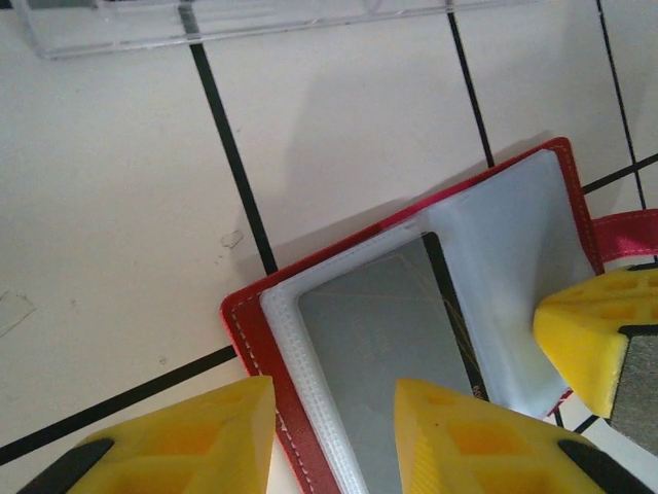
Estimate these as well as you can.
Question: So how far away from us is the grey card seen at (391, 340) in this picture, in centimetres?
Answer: around 12.7 cm

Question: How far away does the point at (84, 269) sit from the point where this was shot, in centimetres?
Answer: around 10.0 cm

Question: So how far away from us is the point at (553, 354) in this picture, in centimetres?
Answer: around 14.8 cm

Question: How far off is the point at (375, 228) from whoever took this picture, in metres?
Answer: around 0.135 m

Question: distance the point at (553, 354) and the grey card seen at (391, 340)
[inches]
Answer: around 2.7 in

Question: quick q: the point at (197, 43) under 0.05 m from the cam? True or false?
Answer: false

